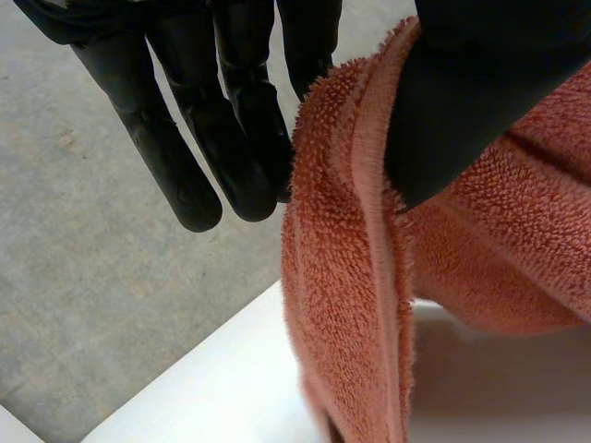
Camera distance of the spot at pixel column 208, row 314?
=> about 26.6 inches
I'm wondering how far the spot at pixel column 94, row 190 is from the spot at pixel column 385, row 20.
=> about 26.1 inches
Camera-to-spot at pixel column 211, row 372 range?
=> about 22.2 inches
